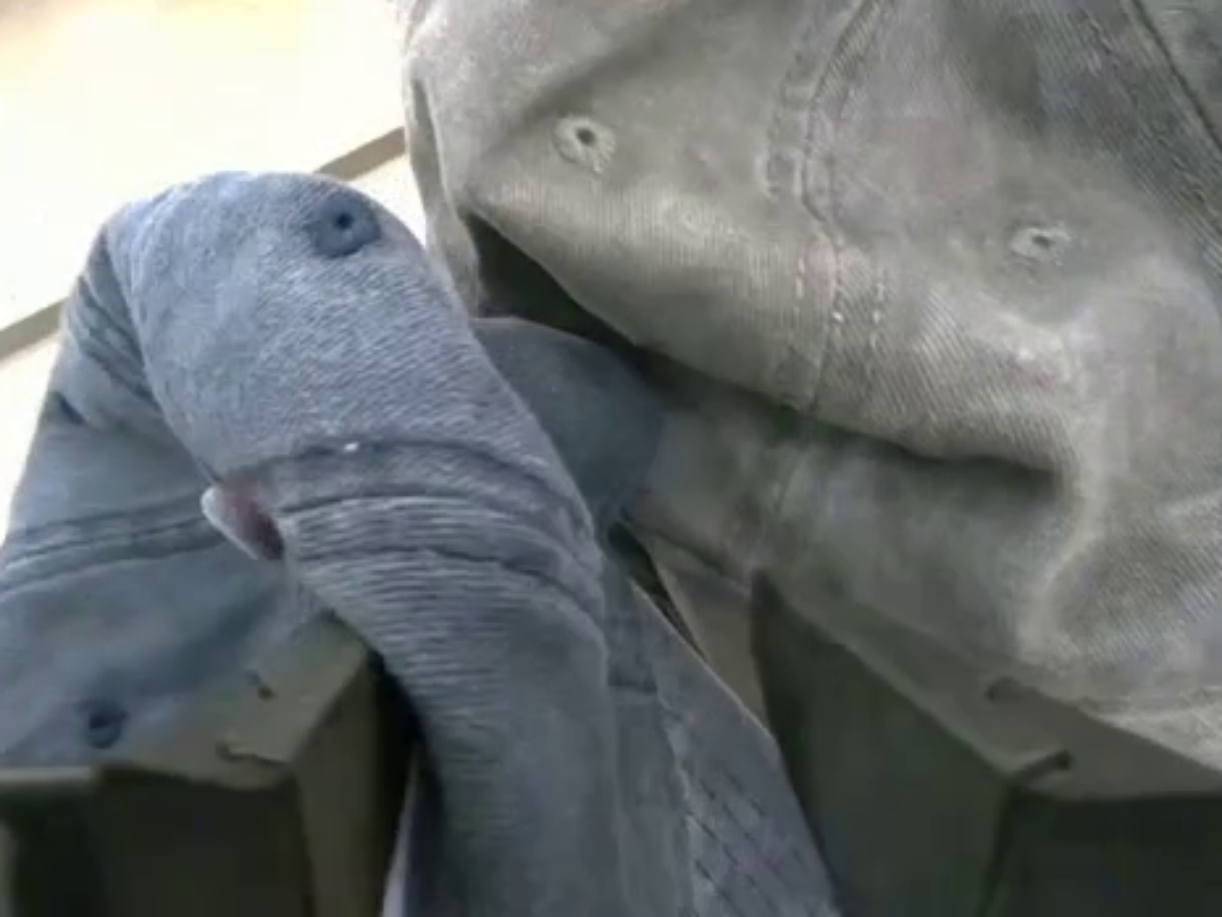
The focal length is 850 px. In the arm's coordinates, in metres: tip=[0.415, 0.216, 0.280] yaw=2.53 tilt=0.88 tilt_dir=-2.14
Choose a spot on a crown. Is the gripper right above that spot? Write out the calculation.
Crown: at (432, 500)
Where the gripper would land: (595, 598)
Error right in the image ≈ -0.017 m
Error up in the image ≈ 0.000 m
Image right, in the arm's axes = (cos(yaw), sin(yaw)) = (cos(2.53), sin(2.53)) = (-0.819, 0.574)
Image up, in the arm's axes = (-sin(yaw), cos(yaw)) = (-0.574, -0.819)
Move = error right × image right + error up × image up = -0.017 × (-0.819, 0.574) + 0.000 × (-0.574, -0.819) = (0.014, -0.010) m
Target = tip + move = (0.415, 0.216) + (0.014, -0.010) = (0.429, 0.206) m
Length of the move = √(0.014² + (-0.010)²) = 0.017 m
Lined up (within 0.02 m)? 0.017 < 0.02, so yes
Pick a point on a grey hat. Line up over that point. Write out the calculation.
Grey hat: at (934, 313)
Where the gripper would land: (595, 598)
Error right in the image ≈ 0.046 m
Error up in the image ≈ 0.031 m
Image right, in the arm's axes = (cos(yaw), sin(yaw)) = (cos(2.53), sin(2.53)) = (-0.819, 0.574)
Image up, in the arm's axes = (-sin(yaw), cos(yaw)) = (-0.574, -0.819)
Move = error right × image right + error up × image up = 0.046 × (-0.819, 0.574) + 0.031 × (-0.574, -0.819) = (-0.055, 0.001) m
Target = tip + move = (0.415, 0.216) + (-0.055, 0.001) = (0.360, 0.217) m
Length of the move = √((-0.055)² + 0.001²) = 0.055 m
Lined up before the move (within 0.02 m)? 0.055 ≥ 0.02, so no
